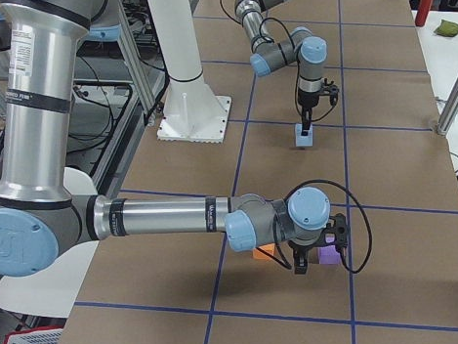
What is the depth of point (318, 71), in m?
1.118
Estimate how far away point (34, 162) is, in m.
0.562
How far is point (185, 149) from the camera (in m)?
1.387
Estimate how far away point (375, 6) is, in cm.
204.8
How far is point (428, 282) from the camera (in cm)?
107.1
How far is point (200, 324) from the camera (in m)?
1.002
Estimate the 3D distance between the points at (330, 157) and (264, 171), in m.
0.259
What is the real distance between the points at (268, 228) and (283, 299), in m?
0.452
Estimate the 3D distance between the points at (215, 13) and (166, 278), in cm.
156.2
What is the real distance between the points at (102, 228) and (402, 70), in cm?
150.5
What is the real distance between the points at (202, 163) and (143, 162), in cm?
22.3
